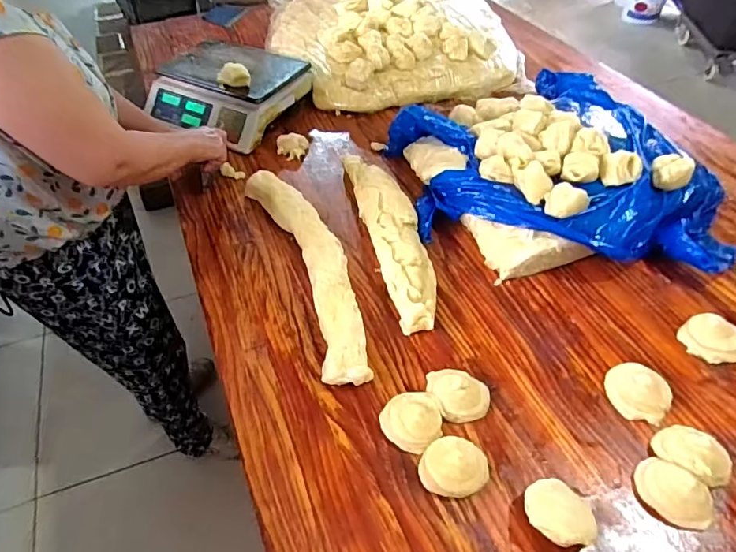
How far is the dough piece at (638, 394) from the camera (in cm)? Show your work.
Endpoints: (605, 394), (673, 394)
Real span ≈ 9.4 cm
Apparent span = 673 - 605 = 68 px
Focal length ≈ 500 px
Depth = focal length × real span / apparent span = 500 × 9.4 / 68 = 69.1 cm
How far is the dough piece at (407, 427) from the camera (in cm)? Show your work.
Endpoints: (379, 421), (443, 421)
Real span ≈ 8.7 cm
Apparent span = 443 - 379 = 64 px
Depth = focal length × real span / apparent span = 500 × 8.7 / 64 = 68.0 cm
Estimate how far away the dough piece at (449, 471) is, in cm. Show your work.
Endpoints: (417, 469), (489, 469)
Real span ≈ 9.2 cm
Apparent span = 489 - 417 = 72 px
Depth = focal length × real span / apparent span = 500 × 9.2 / 72 = 63.9 cm
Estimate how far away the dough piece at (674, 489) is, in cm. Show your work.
Endpoints: (637, 464), (711, 524)
Real span ≈ 11.5 cm
Apparent span = √((711 - 637)² + (524 - 464)²) = 95 px
Depth = focal length × real span / apparent span = 500 × 11.5 / 95 = 60.5 cm
